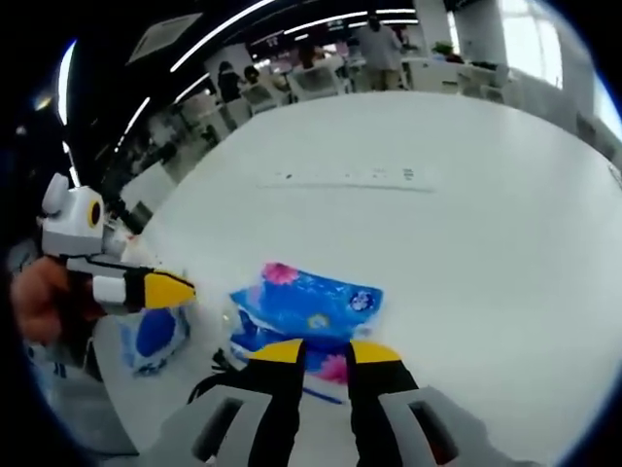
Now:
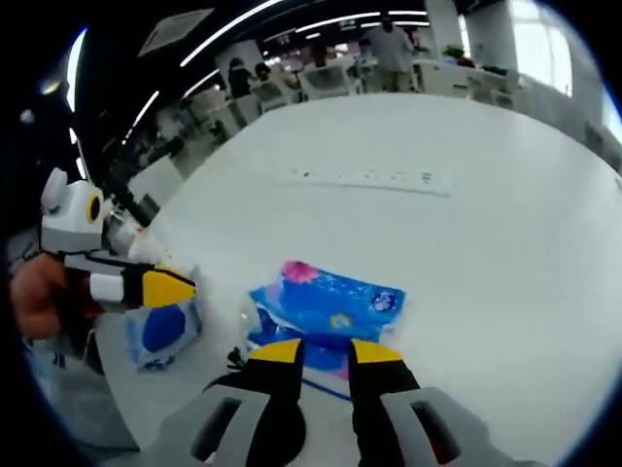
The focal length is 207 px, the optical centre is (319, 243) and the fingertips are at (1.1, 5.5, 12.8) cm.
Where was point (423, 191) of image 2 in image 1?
[406, 188]
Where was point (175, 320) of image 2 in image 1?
[166, 324]
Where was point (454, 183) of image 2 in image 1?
[441, 178]
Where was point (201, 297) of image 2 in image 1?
[192, 300]
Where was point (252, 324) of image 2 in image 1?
[233, 326]
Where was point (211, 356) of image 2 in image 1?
[198, 358]
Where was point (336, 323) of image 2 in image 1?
[314, 323]
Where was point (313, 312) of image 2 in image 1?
[291, 313]
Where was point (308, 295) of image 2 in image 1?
[288, 296]
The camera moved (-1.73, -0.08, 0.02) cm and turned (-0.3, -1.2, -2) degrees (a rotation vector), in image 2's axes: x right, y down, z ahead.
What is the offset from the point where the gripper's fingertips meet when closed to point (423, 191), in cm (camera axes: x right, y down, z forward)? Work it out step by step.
Match in image 1: (406, 188)
Lens distortion: too large to triangulate
Estimated depth ≈ 25.4 cm
Right of the camera ≈ 14.3 cm
Down from the camera ≈ -7.2 cm
Offset = (right, down, depth) − fingertips = (14.3, -7.2, 25.4) − (1.1, 5.5, 12.8) = (13.2, -12.7, 12.6) cm
Would closing now pinch that exact spot? no
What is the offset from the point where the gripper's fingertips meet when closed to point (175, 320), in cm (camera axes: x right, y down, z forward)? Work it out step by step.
Match in image 1: (166, 324)
Lens distortion: too large to triangulate
Estimated depth ≈ 21.5 cm
Right of the camera ≈ -19.5 cm
Down from the camera ≈ 10.4 cm
Offset = (right, down, depth) − fingertips = (-19.5, 10.4, 21.5) − (1.1, 5.5, 12.8) = (-20.6, 4.9, 8.7) cm
Would closing now pinch that exact spot? no
